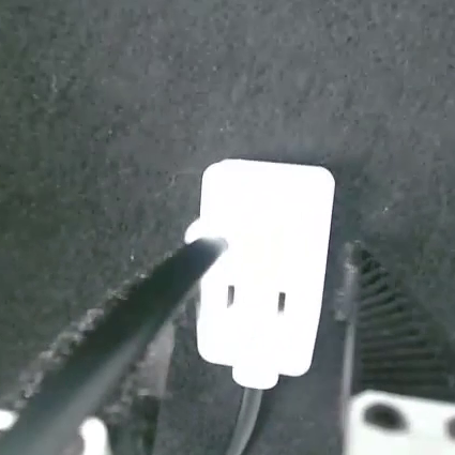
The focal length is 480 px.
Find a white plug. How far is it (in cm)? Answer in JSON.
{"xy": [270, 208], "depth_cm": 11.3}
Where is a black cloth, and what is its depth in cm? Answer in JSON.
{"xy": [75, 81], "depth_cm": 12.5}
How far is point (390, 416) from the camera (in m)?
0.077
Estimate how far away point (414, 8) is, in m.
0.120
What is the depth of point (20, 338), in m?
0.139
